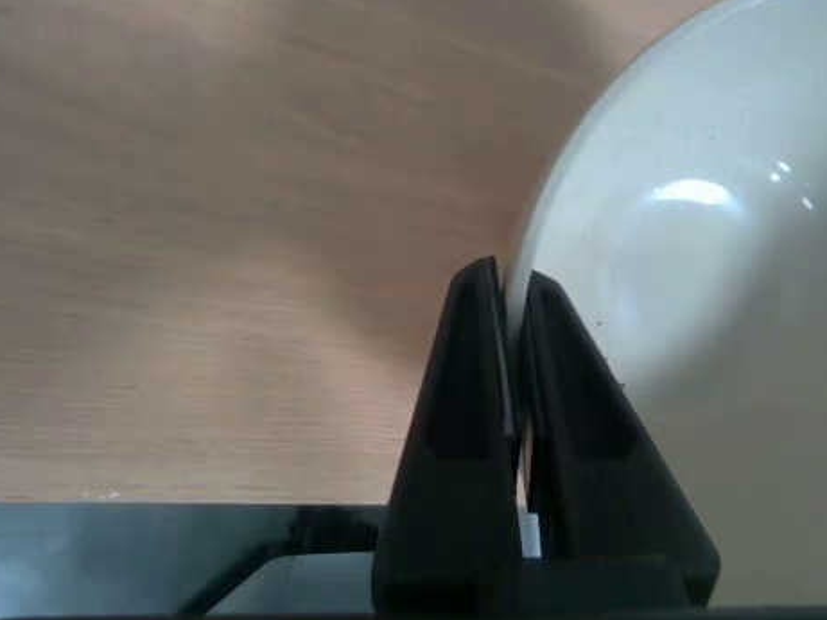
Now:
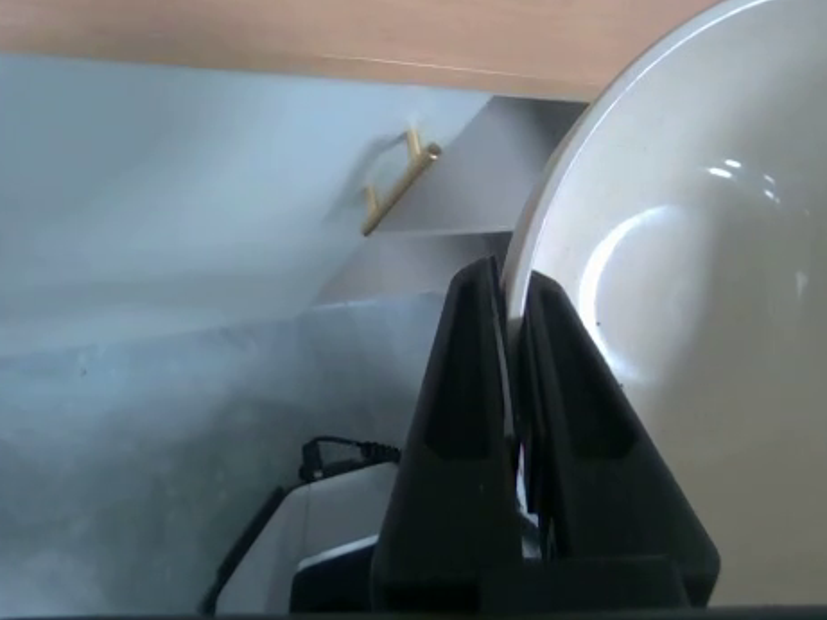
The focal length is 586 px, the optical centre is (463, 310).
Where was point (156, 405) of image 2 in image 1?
hidden
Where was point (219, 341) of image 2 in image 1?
hidden
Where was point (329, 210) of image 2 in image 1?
hidden
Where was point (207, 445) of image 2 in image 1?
hidden
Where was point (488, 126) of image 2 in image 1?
hidden
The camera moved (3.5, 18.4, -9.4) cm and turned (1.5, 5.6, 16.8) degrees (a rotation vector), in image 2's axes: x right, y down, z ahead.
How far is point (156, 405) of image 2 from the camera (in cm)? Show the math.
In image 1: hidden, so can't triangulate
Depth: about 86.5 cm
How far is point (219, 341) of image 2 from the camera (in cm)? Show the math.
In image 1: hidden, so can't triangulate
Depth: about 92.2 cm
